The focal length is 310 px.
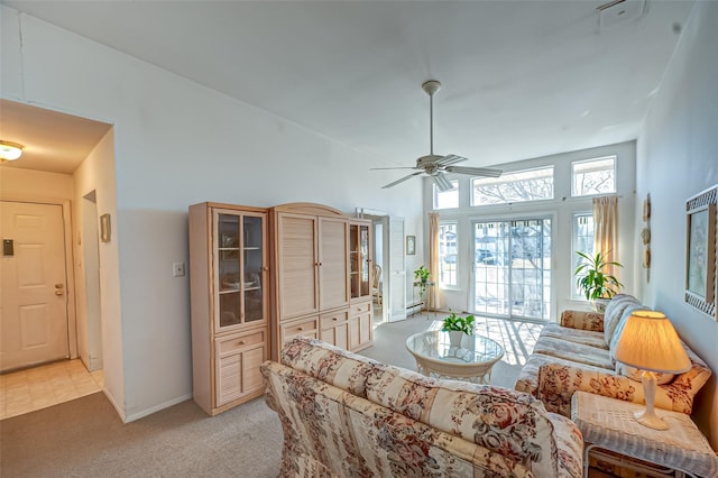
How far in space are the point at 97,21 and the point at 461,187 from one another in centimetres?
573

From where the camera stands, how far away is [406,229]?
6168mm

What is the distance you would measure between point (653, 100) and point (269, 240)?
14.3 ft

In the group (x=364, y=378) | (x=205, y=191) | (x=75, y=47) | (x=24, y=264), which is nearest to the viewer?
(x=364, y=378)

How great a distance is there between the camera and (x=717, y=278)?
5.13 feet

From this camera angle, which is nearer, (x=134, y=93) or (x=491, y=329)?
(x=134, y=93)

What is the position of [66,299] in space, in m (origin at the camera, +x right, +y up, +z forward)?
(-3.69, -0.76, 3.86)

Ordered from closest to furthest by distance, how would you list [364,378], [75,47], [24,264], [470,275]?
[364,378], [75,47], [24,264], [470,275]

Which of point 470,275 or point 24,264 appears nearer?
point 24,264

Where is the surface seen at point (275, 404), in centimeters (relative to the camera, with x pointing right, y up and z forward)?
(-45, -88, 163)

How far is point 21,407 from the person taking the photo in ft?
8.93

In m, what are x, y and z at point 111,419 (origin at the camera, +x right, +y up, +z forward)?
(-2.06, -1.50, 2.55)

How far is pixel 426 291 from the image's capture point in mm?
6516

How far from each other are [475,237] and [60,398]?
6.32 m

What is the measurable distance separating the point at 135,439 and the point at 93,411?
74cm

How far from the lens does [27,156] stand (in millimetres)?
3123

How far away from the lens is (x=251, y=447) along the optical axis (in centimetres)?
220

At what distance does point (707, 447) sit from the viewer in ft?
4.64

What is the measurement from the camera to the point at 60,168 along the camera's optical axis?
3.62 m

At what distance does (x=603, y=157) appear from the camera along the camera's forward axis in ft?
16.1

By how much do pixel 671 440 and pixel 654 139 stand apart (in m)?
3.21

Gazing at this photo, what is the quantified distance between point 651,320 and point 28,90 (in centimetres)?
412

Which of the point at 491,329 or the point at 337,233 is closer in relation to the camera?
the point at 337,233
